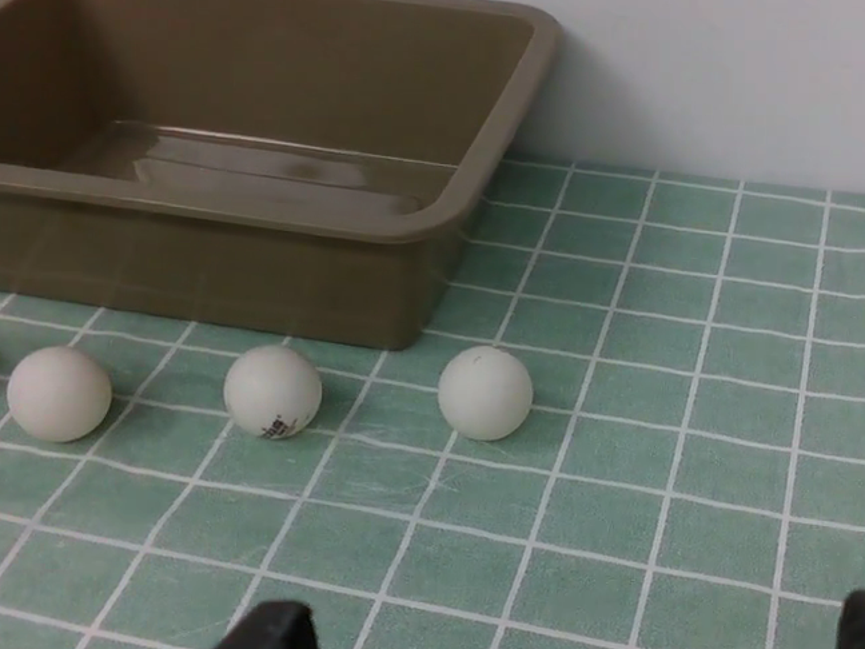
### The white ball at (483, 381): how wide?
It's about 3.9 centimeters across.

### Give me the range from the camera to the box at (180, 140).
About 71.5 centimeters from the camera.

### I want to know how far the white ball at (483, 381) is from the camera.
It's 50.0 centimeters away.

